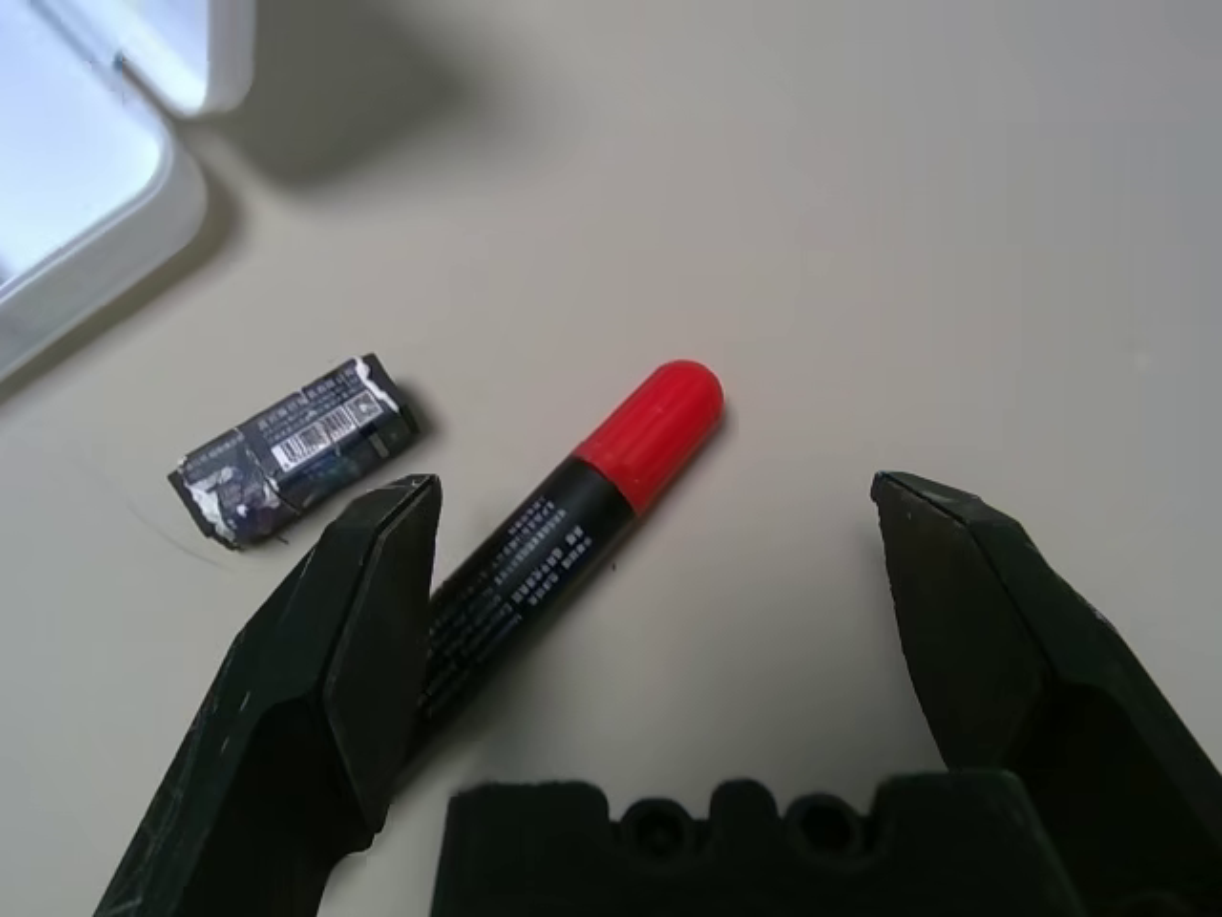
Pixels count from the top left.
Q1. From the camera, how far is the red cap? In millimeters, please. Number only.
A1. 143

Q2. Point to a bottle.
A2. No bottle visible.

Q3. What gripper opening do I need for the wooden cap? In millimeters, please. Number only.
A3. Not in the image.

